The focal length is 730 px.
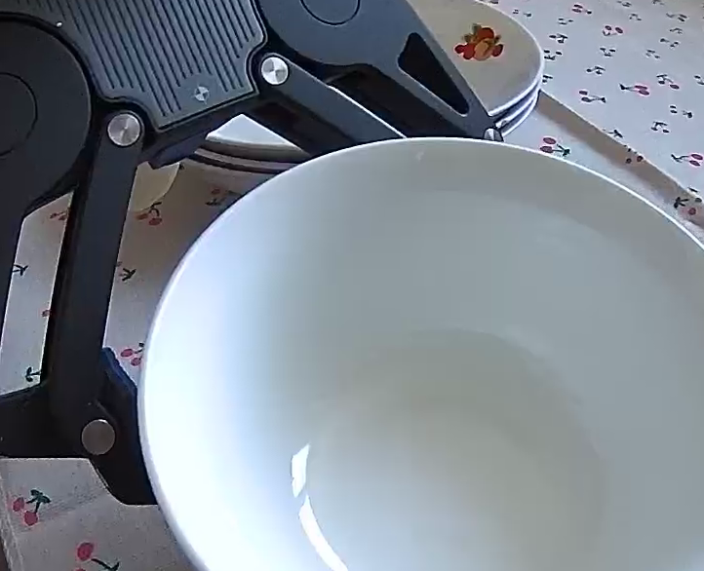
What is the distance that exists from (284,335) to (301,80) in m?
0.066

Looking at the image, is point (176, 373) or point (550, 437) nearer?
point (176, 373)

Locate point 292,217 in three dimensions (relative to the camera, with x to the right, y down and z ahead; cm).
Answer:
(-1.1, -1.2, 13.2)

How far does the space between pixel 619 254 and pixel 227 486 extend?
84 millimetres

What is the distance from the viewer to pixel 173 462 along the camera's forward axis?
0.098 meters

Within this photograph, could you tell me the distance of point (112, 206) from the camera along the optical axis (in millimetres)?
141

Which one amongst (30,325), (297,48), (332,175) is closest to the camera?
(332,175)

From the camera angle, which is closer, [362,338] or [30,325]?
[362,338]

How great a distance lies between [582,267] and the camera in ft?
0.449

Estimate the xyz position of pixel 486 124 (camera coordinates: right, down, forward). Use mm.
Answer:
(35, -45, 196)

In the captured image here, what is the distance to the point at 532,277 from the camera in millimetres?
141

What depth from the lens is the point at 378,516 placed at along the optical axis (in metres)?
0.128

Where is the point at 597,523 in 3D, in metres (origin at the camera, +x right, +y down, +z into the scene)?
(0.044, 0.042, 0.121)

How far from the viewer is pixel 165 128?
148mm

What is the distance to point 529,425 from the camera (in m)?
0.138

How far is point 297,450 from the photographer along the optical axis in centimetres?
13.3

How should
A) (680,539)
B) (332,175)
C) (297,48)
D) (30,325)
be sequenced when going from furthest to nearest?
(30,325)
(297,48)
(332,175)
(680,539)

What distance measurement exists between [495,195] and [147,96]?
0.074 metres

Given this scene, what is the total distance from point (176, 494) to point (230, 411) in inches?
1.15

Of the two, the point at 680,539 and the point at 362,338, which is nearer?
the point at 680,539

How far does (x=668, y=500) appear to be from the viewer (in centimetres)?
11.1

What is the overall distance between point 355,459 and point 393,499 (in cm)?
1.1

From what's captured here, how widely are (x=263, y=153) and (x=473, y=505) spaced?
16.0 cm
